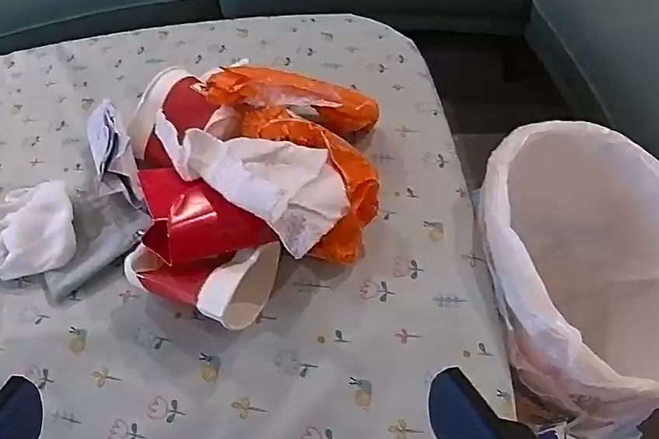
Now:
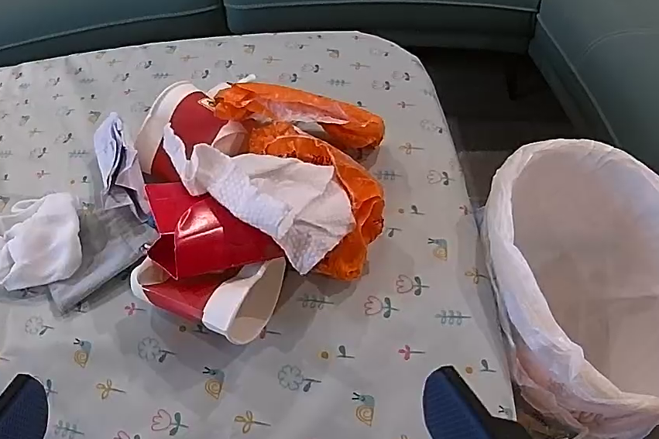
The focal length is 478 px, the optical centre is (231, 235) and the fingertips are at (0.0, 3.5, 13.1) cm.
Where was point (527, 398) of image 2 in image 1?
[525, 381]
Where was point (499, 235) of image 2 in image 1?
[496, 218]
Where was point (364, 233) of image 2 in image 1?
[359, 216]
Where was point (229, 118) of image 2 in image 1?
[222, 102]
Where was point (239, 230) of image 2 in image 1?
[233, 214]
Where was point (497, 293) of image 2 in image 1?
[494, 277]
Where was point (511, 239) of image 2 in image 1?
[508, 222]
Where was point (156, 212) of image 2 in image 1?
[150, 198]
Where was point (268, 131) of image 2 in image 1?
[261, 115]
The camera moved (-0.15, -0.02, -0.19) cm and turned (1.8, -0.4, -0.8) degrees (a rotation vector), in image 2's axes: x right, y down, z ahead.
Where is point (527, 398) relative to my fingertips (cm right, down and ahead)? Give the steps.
In image 1: (525, 381)
Lens distortion: too large to triangulate
Depth ≈ 27.8 cm
Right of the camera ≈ 21.1 cm
Down from the camera ≈ 11.6 cm
From the fingertips = (right, down, depth) - fingertips = (21.1, 11.6, 27.8) - (0.0, 3.5, 13.1) = (21.1, 8.1, 14.7) cm
Is that point where the fingertips would close? no
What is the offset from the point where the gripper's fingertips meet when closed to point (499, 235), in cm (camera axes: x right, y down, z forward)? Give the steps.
In image 1: (496, 218)
Lens distortion: too large to triangulate
Depth ≈ 29.2 cm
Right of the camera ≈ 18.5 cm
Down from the camera ≈ 0.0 cm
From the fingertips = (right, down, depth) - fingertips = (18.5, 0.0, 29.2) - (0.0, 3.5, 13.1) = (18.5, -3.5, 16.1) cm
Is that point where the fingertips would close? no
